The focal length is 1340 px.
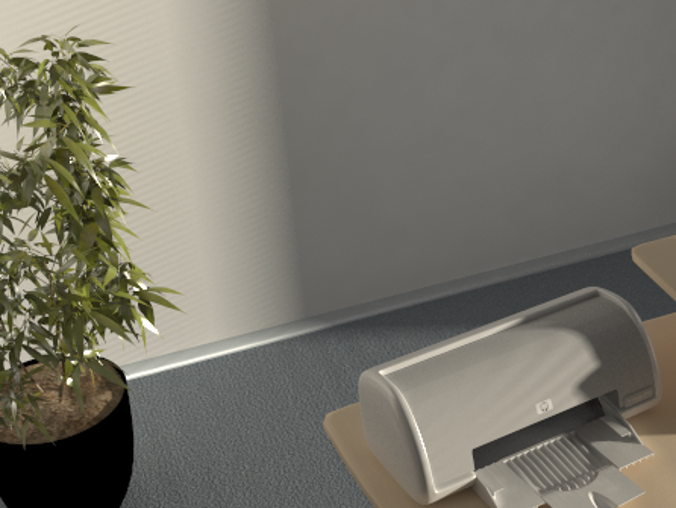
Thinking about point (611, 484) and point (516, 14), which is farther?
point (516, 14)

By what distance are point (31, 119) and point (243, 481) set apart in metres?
0.98

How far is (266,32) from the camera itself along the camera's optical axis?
10.8ft

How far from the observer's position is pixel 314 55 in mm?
3346

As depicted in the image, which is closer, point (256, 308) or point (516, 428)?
point (516, 428)

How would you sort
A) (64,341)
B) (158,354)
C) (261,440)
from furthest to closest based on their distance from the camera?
(158,354), (261,440), (64,341)

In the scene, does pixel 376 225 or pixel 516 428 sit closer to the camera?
pixel 516 428

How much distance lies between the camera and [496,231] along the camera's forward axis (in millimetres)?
3772

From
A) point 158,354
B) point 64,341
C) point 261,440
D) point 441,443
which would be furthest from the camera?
point 158,354

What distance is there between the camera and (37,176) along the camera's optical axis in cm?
254

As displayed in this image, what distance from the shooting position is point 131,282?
293 cm

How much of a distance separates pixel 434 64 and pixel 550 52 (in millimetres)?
338

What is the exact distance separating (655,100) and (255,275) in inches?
48.3

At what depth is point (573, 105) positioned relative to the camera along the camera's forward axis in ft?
12.0

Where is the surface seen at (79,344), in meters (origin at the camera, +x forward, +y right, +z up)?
(2.81, -0.52, -0.18)

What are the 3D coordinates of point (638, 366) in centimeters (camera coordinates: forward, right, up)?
(204, 46, -17)

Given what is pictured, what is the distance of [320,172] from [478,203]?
484 mm

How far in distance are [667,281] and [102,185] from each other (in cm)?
123

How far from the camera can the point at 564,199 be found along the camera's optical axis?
3.80m

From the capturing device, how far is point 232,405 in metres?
3.44

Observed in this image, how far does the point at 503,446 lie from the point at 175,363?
172 cm

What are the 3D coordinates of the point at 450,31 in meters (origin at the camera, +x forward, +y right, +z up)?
(3.43, 0.29, 0.58)

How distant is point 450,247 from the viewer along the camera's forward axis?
375cm
